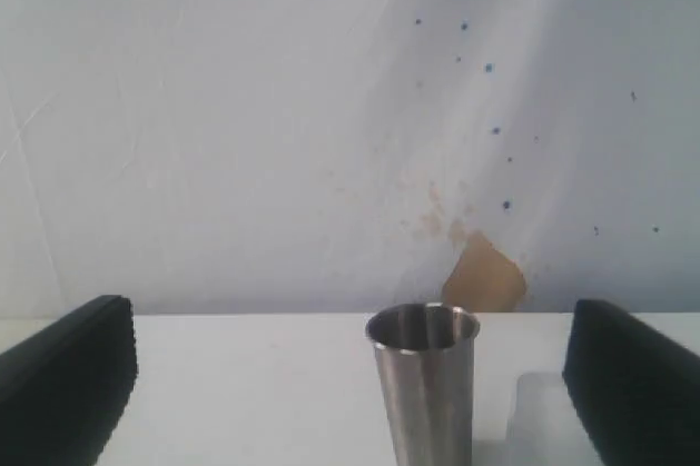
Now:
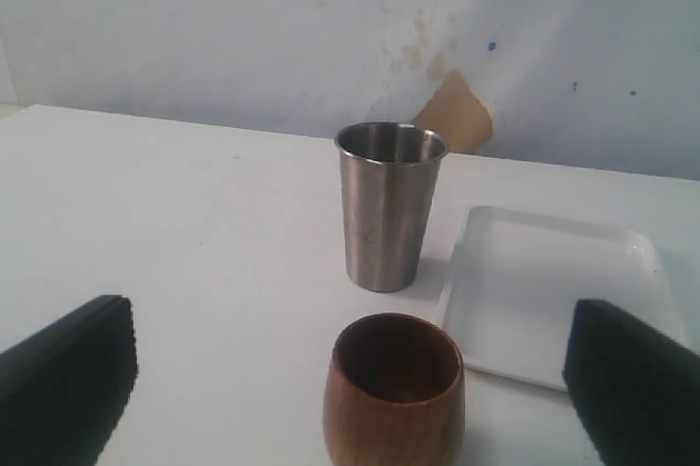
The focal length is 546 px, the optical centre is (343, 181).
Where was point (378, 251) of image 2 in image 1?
[428, 445]
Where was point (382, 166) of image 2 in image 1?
[416, 355]
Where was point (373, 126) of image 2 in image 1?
[401, 309]
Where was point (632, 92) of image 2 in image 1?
[654, 229]
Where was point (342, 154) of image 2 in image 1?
[374, 347]
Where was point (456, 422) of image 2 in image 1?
out of view
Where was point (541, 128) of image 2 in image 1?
[574, 276]
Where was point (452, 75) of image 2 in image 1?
[474, 236]
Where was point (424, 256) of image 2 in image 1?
[476, 438]
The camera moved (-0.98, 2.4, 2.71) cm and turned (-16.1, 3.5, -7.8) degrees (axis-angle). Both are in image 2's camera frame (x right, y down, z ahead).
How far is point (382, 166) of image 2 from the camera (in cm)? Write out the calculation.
Same point in image 1: (416, 355)
Lens distortion: small
With the camera's turn undone = (416, 355) rotated by (16.1, -3.5, 7.8) degrees = (367, 201)
Parallax in y = 201 - 166 = 35 px
Pixels from centre = 201 - 181 = 20 px
Depth = (focal length · move down - pixels from centre · move ahead) / parallax = (546 · 2.4 - 20 · 2.71) / 35 = (1310.4 - 54.2) / 35 = 1256.2 / 35 = 35.9 cm
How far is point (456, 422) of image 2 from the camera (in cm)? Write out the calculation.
Same point in image 1: out of view, so can't triangulate
Depth ≈ 25.0 cm
